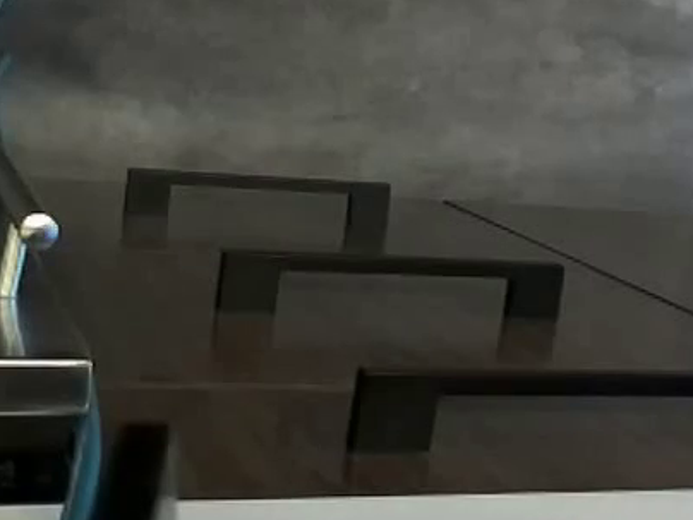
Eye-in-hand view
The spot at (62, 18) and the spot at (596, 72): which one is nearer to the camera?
The spot at (62, 18).
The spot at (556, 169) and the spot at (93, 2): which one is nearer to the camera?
The spot at (93, 2).
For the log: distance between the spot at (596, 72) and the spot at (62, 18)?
0.66m.
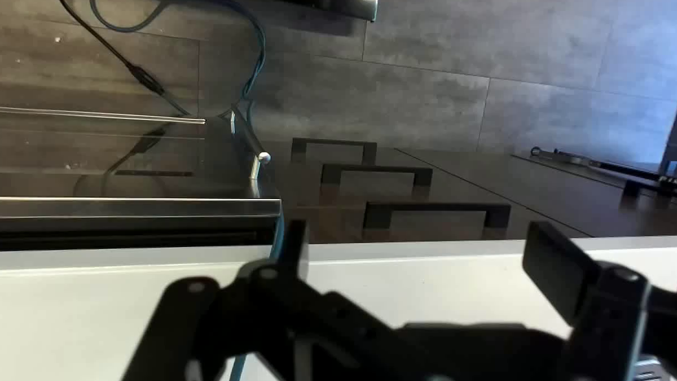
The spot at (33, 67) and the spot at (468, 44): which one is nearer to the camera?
The spot at (33, 67).
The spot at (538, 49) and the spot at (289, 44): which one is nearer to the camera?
The spot at (289, 44).
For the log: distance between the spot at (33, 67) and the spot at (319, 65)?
0.92m.
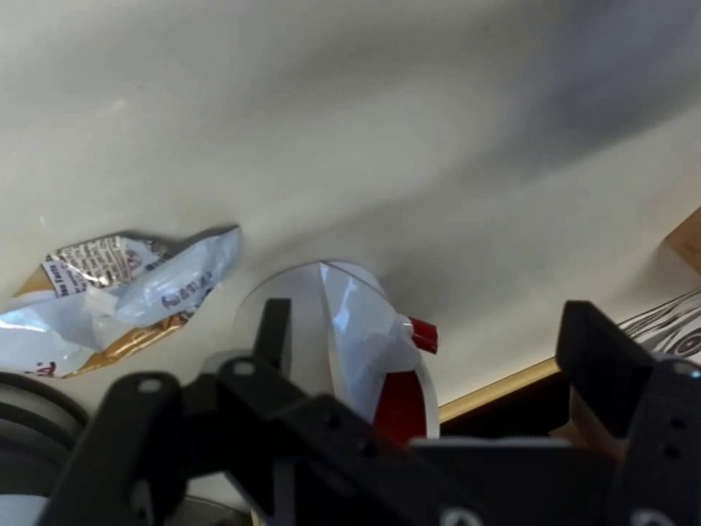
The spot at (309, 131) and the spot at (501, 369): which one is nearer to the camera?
The spot at (309, 131).
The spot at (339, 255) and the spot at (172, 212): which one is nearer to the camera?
The spot at (172, 212).
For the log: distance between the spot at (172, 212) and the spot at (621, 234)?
0.23m.
